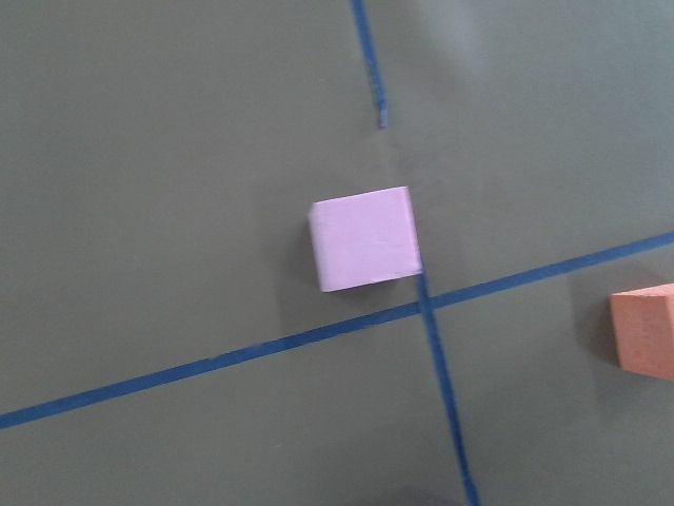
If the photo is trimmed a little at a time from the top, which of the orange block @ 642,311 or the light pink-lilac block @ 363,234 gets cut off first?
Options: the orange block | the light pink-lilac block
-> the light pink-lilac block
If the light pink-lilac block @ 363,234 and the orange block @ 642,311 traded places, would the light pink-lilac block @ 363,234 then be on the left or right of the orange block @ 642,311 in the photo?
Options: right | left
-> right
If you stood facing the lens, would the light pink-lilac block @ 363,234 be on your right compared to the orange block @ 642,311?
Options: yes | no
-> yes
